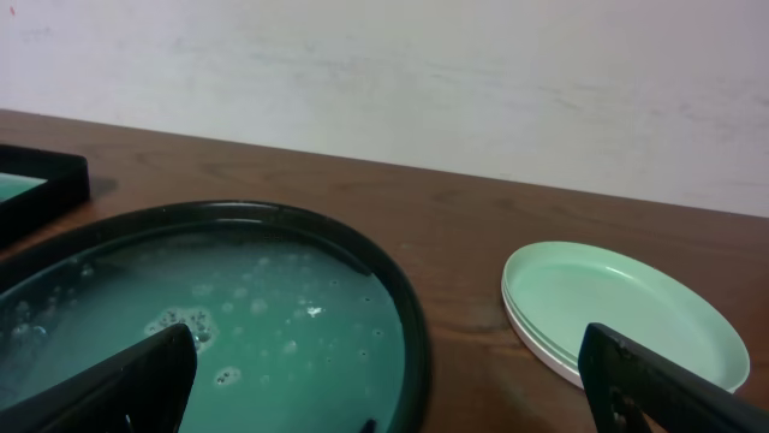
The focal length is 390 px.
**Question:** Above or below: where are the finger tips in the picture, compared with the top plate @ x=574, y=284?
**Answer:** below

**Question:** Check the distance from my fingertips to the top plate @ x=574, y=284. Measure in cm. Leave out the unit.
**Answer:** 35.3

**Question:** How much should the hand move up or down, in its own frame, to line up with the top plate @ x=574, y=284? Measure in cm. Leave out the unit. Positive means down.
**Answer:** 15.3

